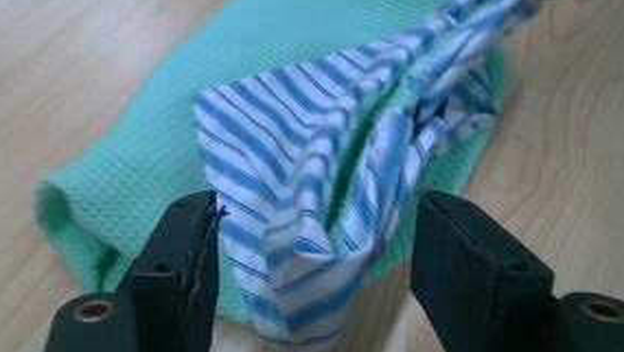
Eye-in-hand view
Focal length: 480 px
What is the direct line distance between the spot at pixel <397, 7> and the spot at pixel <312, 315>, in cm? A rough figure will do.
Approximately 14 cm.
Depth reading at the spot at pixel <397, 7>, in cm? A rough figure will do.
Approximately 21 cm.
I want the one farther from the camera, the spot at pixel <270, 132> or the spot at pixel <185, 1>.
The spot at pixel <185, 1>.
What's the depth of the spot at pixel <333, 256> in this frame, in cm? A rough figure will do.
Approximately 11 cm.
